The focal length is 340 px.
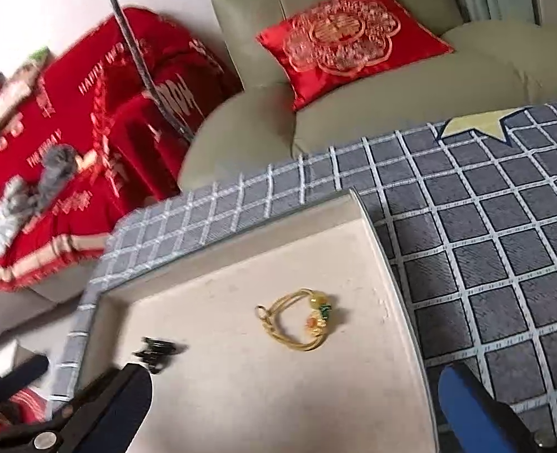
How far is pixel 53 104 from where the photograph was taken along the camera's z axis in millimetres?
1316

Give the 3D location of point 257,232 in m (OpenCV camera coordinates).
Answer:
(-0.018, 0.005, 0.295)

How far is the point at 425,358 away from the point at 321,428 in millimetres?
78

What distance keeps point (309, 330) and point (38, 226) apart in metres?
1.313

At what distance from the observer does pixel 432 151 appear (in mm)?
322

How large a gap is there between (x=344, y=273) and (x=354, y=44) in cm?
68.1

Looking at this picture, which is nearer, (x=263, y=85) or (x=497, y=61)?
(x=497, y=61)

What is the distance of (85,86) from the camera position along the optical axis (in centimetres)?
128.4

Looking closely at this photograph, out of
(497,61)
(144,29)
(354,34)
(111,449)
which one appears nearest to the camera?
(111,449)

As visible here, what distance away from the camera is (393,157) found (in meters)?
0.337

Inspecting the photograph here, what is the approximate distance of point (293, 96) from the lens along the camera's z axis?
905 mm

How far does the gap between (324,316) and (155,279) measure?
18.7 centimetres

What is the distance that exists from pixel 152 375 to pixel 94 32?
1.548m

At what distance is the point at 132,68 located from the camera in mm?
955

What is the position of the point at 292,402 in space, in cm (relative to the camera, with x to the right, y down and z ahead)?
(0.9, 11.3, 20.0)

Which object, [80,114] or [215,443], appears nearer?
[215,443]

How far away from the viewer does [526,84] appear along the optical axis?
0.481 m

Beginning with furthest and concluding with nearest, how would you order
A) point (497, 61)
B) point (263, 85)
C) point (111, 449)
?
point (263, 85), point (497, 61), point (111, 449)

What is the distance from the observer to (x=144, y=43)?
3.948 feet

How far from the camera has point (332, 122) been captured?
648 mm

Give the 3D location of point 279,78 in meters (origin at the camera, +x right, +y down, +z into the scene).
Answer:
(0.000, -0.469, 1.012)

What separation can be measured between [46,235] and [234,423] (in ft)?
3.908

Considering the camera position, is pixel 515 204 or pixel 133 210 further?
pixel 133 210
